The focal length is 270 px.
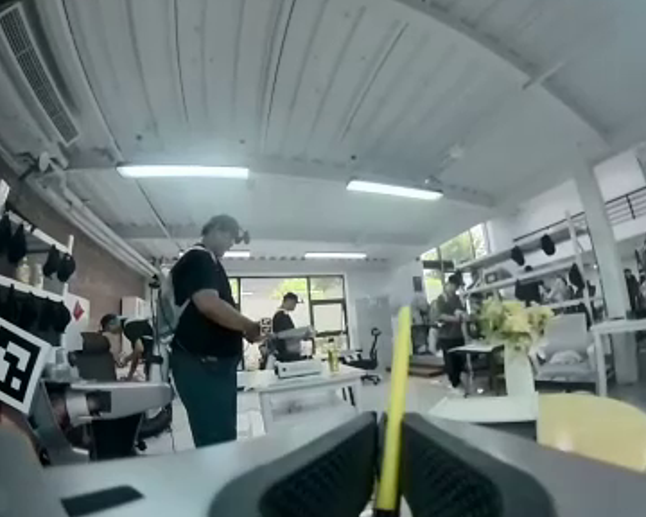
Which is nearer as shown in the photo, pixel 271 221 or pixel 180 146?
pixel 180 146

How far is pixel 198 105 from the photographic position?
229.2 cm

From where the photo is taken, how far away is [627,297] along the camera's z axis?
1.811 m

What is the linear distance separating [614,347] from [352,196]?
400.8 centimetres

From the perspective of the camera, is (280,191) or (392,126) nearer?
(392,126)

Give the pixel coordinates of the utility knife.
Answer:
(397, 376)

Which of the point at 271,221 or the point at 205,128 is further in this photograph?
the point at 271,221

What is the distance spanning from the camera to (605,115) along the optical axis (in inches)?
71.20

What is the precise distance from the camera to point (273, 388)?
1.376 metres

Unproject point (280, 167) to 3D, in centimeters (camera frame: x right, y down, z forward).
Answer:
(-49.2, -101.0, 305.8)

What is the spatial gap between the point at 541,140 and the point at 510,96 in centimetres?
98.6

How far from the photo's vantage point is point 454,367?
10.926ft

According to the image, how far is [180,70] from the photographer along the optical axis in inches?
75.83

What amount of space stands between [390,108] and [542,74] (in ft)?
4.494

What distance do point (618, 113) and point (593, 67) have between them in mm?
985

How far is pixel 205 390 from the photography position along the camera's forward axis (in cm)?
138.1

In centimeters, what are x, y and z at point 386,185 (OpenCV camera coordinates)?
(69.0, -83.0, 295.1)

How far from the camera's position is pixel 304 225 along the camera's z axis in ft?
16.173
